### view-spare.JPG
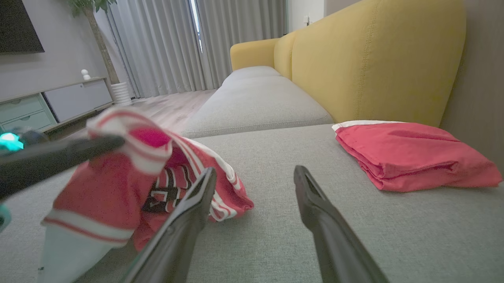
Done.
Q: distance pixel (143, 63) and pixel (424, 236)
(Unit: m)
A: 4.284
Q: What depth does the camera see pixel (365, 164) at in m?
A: 0.285
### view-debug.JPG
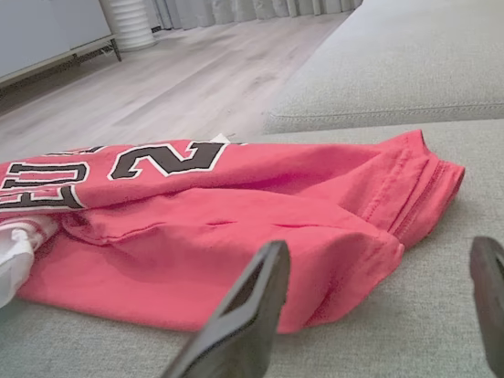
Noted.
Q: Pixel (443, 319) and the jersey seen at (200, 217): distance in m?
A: 0.135
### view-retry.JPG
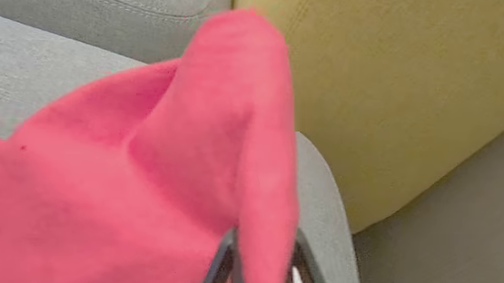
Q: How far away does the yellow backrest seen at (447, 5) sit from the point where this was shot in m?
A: 0.380
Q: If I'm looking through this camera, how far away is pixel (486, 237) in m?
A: 0.496
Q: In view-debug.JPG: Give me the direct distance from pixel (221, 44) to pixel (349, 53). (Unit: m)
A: 2.483
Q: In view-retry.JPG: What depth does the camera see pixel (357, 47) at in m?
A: 0.413
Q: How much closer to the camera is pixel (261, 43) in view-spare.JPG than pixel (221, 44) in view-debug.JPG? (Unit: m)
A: 0.546
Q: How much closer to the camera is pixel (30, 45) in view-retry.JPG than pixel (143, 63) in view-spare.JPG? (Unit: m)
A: 3.103
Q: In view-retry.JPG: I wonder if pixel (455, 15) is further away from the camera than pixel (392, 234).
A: Nope.
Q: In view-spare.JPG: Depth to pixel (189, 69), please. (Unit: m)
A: 3.501
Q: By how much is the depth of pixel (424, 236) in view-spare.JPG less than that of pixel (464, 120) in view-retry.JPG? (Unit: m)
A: 0.280
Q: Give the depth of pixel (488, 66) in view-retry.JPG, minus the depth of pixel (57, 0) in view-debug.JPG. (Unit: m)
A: -2.344
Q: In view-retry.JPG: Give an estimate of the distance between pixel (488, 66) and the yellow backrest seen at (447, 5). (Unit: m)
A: 0.084
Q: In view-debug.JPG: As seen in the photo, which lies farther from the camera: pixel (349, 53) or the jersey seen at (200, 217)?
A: pixel (349, 53)
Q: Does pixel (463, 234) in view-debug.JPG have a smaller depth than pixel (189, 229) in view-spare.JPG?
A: Nope.
